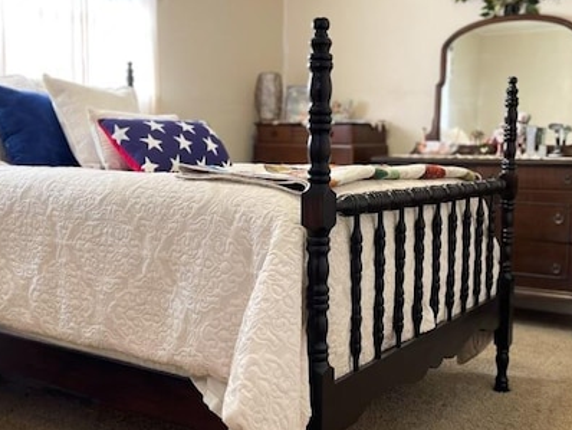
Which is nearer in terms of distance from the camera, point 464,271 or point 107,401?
point 107,401

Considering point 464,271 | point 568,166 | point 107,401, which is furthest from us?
point 568,166

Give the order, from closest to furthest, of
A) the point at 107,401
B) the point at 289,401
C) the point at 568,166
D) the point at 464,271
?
the point at 289,401, the point at 107,401, the point at 464,271, the point at 568,166

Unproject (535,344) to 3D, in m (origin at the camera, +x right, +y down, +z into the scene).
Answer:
(1.14, 0.59, 3.14)

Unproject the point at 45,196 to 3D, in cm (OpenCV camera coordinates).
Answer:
(-64, -5, 183)

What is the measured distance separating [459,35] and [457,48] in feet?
0.23

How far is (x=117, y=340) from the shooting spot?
5.41 ft

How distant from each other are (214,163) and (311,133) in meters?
1.17

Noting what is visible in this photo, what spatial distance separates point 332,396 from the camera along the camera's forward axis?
1.47m

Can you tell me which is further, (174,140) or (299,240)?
(174,140)

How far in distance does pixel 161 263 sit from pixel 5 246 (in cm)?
58

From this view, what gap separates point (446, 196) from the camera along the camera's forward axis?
6.51 ft

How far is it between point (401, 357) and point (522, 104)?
94.0 inches

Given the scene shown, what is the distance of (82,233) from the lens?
5.64 ft

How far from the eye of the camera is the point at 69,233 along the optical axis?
5.74ft

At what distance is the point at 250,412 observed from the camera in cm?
131

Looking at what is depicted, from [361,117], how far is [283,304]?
10.2ft

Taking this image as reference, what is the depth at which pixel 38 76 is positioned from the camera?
303 cm

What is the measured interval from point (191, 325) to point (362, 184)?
593 millimetres

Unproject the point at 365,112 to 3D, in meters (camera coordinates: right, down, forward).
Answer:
(0.50, -0.64, 4.32)

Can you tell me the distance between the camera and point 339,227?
1533 millimetres

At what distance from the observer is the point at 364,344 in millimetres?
1661

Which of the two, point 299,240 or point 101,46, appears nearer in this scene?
point 299,240
